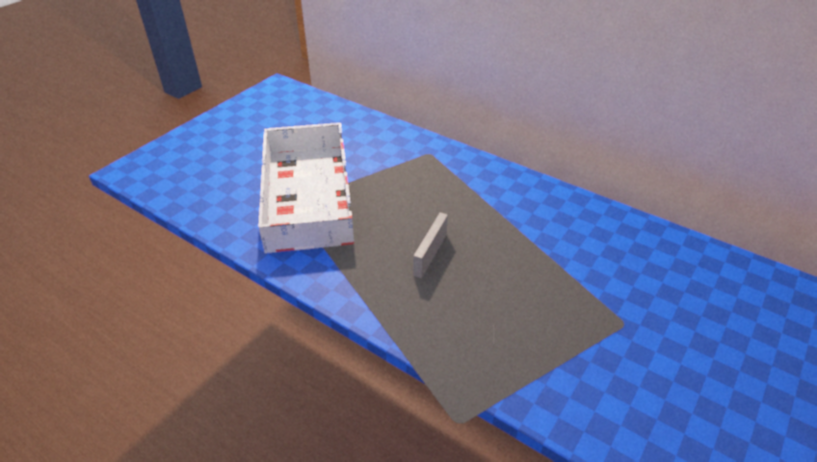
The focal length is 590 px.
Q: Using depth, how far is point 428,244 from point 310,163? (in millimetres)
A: 421
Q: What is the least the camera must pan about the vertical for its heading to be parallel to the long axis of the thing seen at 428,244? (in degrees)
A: 24
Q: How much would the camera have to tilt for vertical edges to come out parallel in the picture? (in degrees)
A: 42
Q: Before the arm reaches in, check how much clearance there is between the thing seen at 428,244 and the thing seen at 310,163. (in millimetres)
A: 141
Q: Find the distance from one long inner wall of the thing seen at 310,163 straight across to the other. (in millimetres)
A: 165
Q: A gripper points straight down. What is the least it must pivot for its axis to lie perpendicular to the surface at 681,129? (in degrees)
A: 90
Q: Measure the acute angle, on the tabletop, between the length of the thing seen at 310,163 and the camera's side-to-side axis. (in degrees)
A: 82
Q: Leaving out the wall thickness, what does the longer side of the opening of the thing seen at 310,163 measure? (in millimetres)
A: 331
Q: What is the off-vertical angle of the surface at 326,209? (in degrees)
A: 90
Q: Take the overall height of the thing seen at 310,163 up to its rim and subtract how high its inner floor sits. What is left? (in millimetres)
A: 64
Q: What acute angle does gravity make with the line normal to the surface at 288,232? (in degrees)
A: 90
